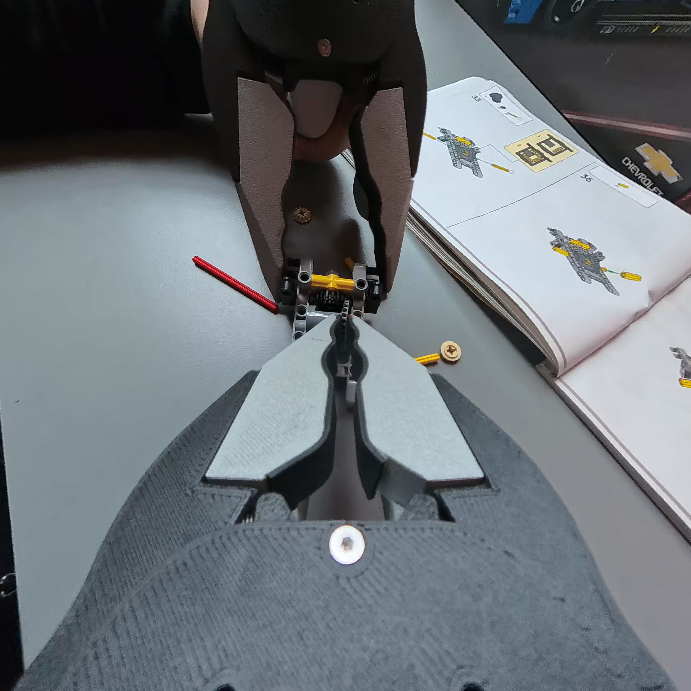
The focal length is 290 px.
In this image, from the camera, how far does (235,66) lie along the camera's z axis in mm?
124

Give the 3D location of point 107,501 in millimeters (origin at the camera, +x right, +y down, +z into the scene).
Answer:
(-109, 72, 133)

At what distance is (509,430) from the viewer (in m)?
0.17

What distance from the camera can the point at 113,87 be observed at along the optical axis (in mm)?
198

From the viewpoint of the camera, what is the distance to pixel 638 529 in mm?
152

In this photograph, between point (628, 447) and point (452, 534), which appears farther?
point (628, 447)

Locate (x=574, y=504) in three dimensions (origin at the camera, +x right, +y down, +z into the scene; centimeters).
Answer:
(12.1, 8.4, 15.3)

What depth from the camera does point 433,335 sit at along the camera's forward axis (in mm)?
184

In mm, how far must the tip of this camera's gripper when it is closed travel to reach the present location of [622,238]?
230

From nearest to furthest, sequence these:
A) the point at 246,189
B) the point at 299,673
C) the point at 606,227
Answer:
the point at 299,673
the point at 246,189
the point at 606,227

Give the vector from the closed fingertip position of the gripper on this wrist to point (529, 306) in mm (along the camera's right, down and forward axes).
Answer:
(111, -10, 22)

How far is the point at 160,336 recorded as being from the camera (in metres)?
0.17

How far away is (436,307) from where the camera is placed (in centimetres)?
19.2

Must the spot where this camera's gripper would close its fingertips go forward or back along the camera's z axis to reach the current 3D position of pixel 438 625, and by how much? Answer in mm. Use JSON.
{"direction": "back", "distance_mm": 112}

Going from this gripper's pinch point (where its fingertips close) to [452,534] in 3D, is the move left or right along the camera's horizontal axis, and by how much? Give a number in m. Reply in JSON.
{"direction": "right", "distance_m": 0.019}

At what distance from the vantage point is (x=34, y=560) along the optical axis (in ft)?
0.40

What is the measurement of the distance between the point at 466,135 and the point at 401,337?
215 millimetres

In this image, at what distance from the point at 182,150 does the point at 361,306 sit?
191 millimetres

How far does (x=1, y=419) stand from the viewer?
14.1cm

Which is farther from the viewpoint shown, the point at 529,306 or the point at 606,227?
the point at 606,227

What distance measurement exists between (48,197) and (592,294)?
1.200 feet

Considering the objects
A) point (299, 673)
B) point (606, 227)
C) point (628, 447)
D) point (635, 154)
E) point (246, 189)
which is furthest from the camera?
point (635, 154)

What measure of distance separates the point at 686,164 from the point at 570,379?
0.21m

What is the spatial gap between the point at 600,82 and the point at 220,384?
0.41 m

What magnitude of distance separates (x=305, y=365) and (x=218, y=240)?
0.14m

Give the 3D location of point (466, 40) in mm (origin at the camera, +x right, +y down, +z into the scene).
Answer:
(138, -347, 330)
